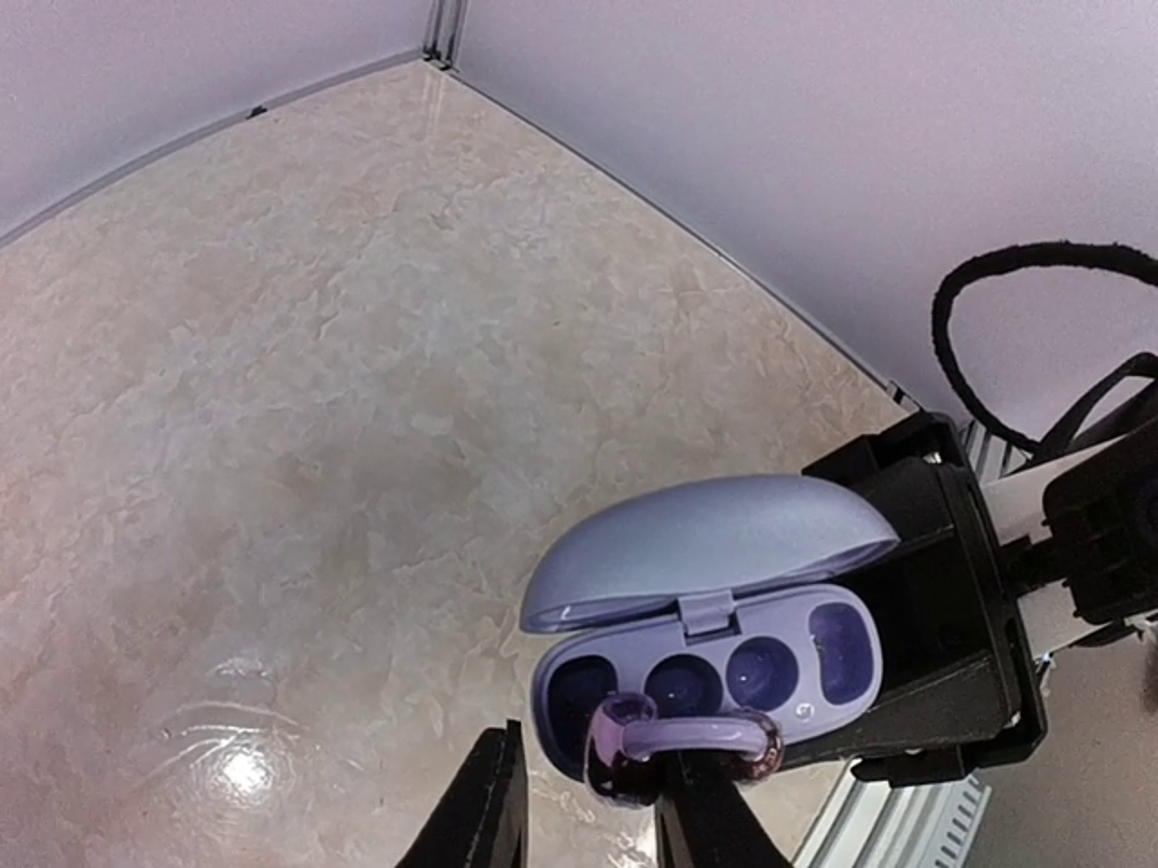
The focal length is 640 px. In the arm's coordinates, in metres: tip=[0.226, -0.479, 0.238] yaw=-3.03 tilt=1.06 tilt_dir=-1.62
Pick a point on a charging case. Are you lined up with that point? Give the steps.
Charging case: pixel (701, 604)
Going straight down, the gripper lands at: (588, 751)
Gap right in the picture: about 0.013 m
Gap up in the picture: about 0.022 m
Picture right, in the arm's axes = (cos(yaw), sin(yaw)) = (cos(-3.03), sin(-3.03)) = (-0.994, -0.111)
Picture up, in the arm's axes = (-sin(yaw), cos(yaw)) = (0.111, -0.994)
Move = gap right * picture right + gap up * picture up = 0.013 * (-0.994, -0.111) + 0.022 * (0.111, -0.994) = (-0.010, -0.023) m
New position = tip + move = (0.226, -0.479) + (-0.010, -0.023) = (0.216, -0.502) m
Length of the move = sqrt((-0.010)^2 + (-0.023)^2) = 0.025 m
Lined up (within 0.02 m)? 0.025 >= 0.02, so no
